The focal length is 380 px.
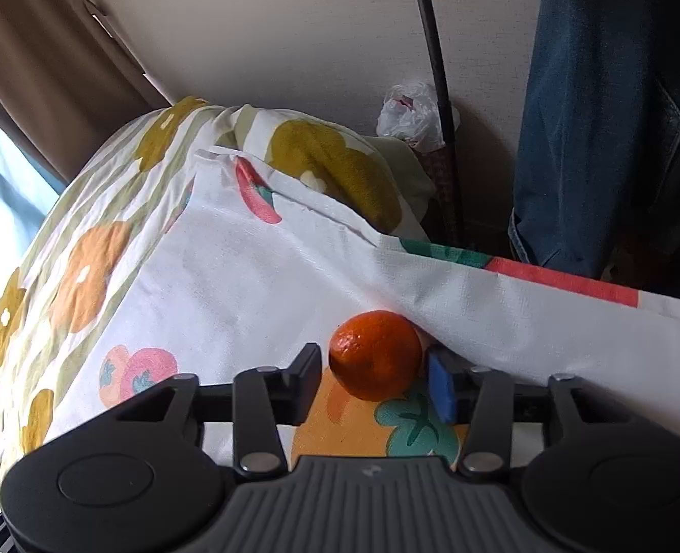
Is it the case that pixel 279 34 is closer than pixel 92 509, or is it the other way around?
pixel 92 509

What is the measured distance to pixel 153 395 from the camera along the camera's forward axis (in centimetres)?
8.2

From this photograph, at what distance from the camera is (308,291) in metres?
0.211

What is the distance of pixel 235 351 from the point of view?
0.211m

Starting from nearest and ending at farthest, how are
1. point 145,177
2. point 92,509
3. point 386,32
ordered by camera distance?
point 92,509 → point 386,32 → point 145,177

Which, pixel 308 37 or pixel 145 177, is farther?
pixel 145 177

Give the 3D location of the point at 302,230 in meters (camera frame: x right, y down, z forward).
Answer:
(-0.021, -0.025, 0.206)

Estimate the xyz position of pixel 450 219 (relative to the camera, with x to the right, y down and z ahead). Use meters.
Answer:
(0.208, -0.109, 0.694)

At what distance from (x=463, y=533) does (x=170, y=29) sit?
1.175 m

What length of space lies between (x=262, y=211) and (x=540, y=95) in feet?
0.784

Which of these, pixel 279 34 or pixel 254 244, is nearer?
pixel 254 244

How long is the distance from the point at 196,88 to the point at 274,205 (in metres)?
1.090

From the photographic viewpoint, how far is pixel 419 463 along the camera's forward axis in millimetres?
58

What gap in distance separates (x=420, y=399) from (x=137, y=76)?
1406 mm

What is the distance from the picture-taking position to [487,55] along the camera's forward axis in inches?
20.07

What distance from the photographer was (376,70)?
67.3 centimetres

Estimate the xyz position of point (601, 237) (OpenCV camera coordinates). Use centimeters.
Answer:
(20.4, -2.9, 24.6)

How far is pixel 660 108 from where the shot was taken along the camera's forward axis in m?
0.130

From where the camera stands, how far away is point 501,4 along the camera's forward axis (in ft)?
1.360

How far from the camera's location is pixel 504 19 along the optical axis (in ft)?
1.429

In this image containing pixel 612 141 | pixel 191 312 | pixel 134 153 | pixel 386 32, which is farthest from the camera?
pixel 134 153

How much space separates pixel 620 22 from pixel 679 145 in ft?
0.262

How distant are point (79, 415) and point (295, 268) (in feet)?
0.725
